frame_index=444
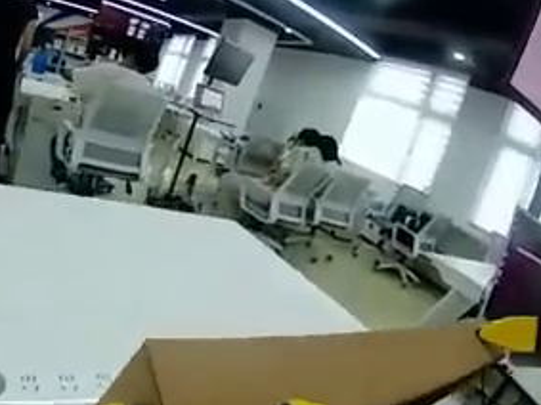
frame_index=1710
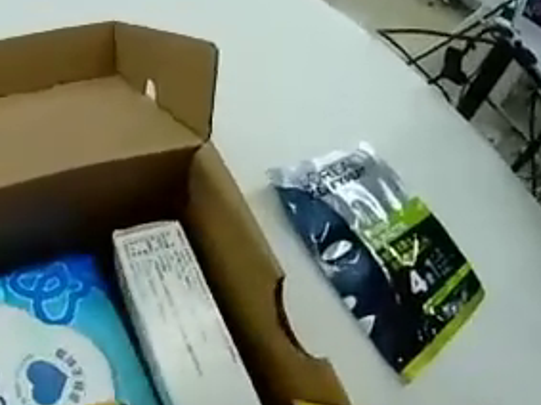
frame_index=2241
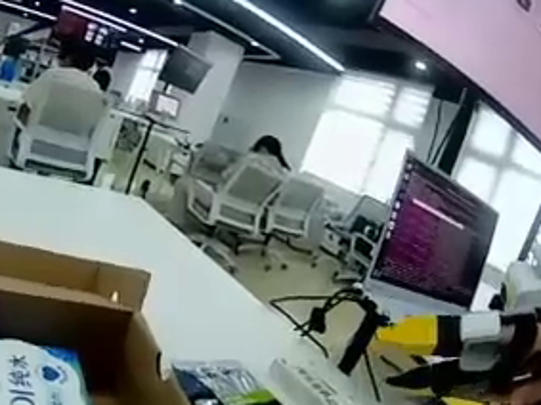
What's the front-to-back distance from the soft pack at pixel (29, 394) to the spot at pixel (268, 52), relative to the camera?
The spot at pixel (268, 52) sits deeper in the scene than the soft pack at pixel (29, 394), by 6.07 metres.
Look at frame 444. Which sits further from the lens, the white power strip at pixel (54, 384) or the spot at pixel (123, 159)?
Of the two, the spot at pixel (123, 159) and the white power strip at pixel (54, 384), the farther is the spot at pixel (123, 159).
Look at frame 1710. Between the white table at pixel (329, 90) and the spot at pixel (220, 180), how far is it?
The spot at pixel (220, 180) and the white table at pixel (329, 90) sit about 0.26 metres from each other.
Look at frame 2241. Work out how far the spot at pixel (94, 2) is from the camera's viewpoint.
The range from the camera to the spot at pixel (94, 2) is 5.35 metres.
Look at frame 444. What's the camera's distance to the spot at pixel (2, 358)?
The camera depth at the spot at pixel (2, 358) is 0.32 metres.
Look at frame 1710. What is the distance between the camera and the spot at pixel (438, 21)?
As far as I can tell, the spot at pixel (438, 21) is 3.01 metres from the camera.
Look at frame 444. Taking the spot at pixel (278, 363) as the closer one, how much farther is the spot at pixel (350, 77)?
From the viewpoint, the spot at pixel (350, 77) is farther than the spot at pixel (278, 363) by approximately 5.65 metres.
